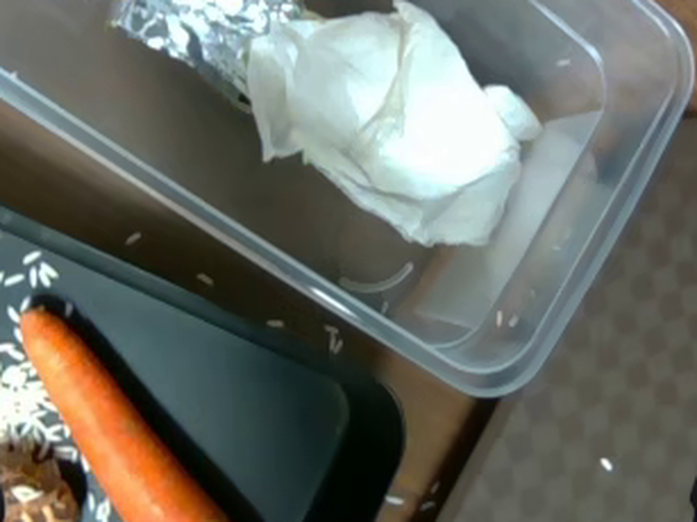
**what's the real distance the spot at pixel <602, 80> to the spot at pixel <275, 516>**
20.4 centimetres

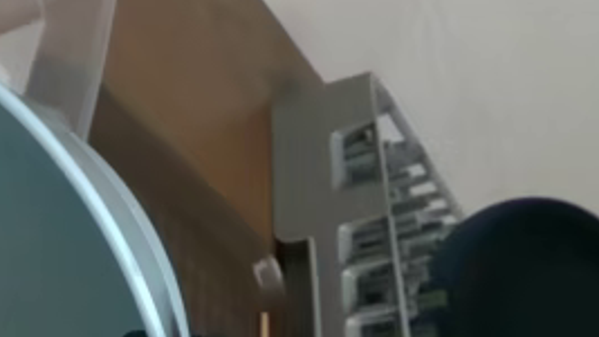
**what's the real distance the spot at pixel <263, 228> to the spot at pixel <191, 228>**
12.4 centimetres

